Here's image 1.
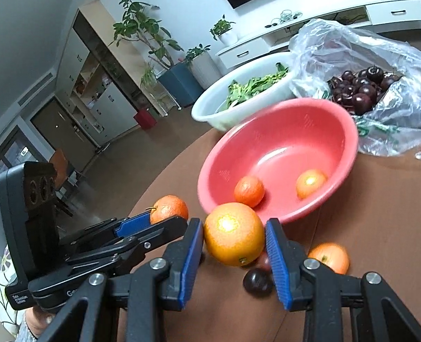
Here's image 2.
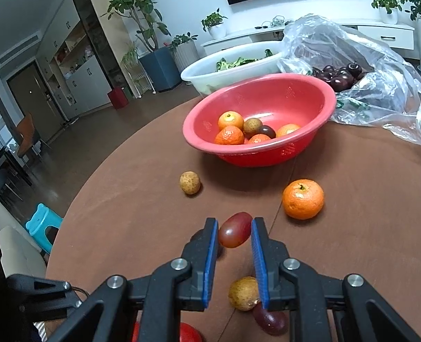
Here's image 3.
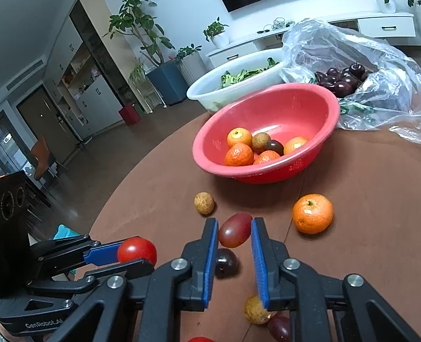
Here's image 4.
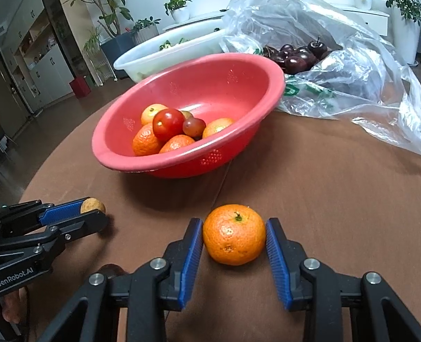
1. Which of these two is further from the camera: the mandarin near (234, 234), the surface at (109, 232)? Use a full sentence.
Between the mandarin near (234, 234) and the surface at (109, 232), the one lying at greater depth is the surface at (109, 232).
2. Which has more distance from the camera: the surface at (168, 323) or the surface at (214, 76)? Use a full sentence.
For the surface at (214, 76) versus the surface at (168, 323), the deeper object is the surface at (214, 76).
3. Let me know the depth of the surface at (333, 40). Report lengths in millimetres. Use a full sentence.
The surface at (333, 40) lies at roughly 231 millimetres from the camera.
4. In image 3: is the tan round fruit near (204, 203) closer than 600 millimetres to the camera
yes
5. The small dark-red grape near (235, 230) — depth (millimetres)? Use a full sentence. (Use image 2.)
The small dark-red grape near (235, 230) lies at roughly 123 millimetres from the camera.
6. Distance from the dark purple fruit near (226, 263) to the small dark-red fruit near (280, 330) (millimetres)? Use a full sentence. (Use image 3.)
A straight line from the small dark-red fruit near (280, 330) to the dark purple fruit near (226, 263) would be 78 millimetres long.
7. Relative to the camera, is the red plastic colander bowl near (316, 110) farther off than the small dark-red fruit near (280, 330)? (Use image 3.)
yes
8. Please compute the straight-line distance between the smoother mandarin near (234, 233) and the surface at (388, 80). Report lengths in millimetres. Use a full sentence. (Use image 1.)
The smoother mandarin near (234, 233) and the surface at (388, 80) are 297 millimetres apart.
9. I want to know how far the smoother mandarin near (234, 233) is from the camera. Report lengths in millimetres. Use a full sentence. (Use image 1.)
The camera is separated from the smoother mandarin near (234, 233) by 112 millimetres.
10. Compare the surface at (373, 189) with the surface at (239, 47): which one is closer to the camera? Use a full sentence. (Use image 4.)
Between the surface at (373, 189) and the surface at (239, 47), the one closer to the camera is the surface at (373, 189).
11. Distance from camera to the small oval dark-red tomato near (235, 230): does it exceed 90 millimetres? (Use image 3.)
yes
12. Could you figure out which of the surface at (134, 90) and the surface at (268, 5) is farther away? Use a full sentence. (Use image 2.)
Out of the surface at (134, 90) and the surface at (268, 5), the one further from the camera is the surface at (134, 90).
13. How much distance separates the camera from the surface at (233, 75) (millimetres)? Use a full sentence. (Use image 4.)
The estimated depth of the surface at (233, 75) from the camera is 237 millimetres.
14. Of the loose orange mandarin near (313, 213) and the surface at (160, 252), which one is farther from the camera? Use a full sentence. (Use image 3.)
Between the surface at (160, 252) and the loose orange mandarin near (313, 213), the one lying at greater depth is the surface at (160, 252).
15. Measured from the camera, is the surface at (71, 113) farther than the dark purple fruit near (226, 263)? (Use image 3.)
yes
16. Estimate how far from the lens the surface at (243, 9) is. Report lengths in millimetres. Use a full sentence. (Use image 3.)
Judging by eye, the surface at (243, 9) is 1689 millimetres from the camera.
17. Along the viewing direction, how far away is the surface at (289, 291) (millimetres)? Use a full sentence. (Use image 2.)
Along the camera's viewing axis, the surface at (289, 291) is 66 millimetres out.
